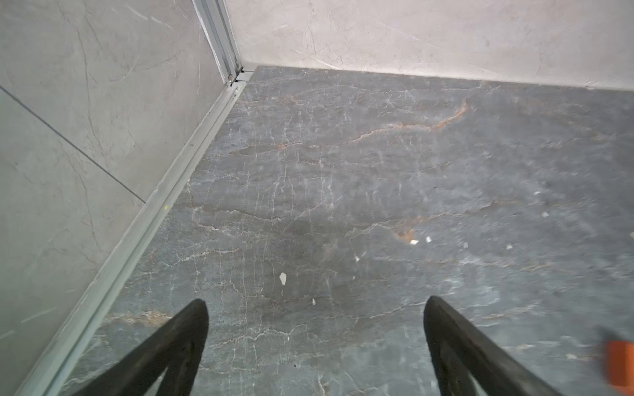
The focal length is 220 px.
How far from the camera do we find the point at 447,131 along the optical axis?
29.2 cm

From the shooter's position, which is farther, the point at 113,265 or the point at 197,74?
the point at 197,74

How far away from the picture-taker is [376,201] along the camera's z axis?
0.243 m

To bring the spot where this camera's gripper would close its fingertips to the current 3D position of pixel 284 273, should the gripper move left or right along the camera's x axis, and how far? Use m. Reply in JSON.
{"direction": "left", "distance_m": 0.029}

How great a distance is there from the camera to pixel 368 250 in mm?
214

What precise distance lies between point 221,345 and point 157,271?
3.85 inches

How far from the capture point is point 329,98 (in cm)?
34.6

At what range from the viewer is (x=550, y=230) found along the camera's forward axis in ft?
0.700

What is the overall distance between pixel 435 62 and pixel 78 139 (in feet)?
1.574

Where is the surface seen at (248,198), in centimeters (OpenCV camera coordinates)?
(-7.9, 1.2, 25.7)

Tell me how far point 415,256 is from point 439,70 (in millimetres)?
305

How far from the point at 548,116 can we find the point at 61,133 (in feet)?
1.836

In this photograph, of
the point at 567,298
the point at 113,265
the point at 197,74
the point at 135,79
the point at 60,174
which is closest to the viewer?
the point at 567,298

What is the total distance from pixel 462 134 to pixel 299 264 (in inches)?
10.05

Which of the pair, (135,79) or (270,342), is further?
(135,79)

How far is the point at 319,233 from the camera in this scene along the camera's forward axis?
0.227 metres

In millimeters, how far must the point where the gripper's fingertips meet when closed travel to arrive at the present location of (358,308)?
112

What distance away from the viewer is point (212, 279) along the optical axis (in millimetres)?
210

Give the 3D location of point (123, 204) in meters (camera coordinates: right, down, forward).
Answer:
(-0.233, 0.019, 0.268)

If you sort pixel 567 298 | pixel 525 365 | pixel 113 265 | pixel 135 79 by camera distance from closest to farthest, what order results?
pixel 525 365 → pixel 567 298 → pixel 113 265 → pixel 135 79

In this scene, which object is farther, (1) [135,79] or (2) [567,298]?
(1) [135,79]

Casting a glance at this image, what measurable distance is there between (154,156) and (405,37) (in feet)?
1.328

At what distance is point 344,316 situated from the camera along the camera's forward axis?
0.187 meters

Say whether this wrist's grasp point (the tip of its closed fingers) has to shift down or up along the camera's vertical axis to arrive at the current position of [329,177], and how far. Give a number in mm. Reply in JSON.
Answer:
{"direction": "up", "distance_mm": 62}

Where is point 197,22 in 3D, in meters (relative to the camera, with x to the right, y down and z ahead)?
(-0.189, -0.243, 0.350)

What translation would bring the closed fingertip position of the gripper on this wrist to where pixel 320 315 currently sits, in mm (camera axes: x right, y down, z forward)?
(4, 51, 94)

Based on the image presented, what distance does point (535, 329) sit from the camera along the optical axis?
0.173 metres
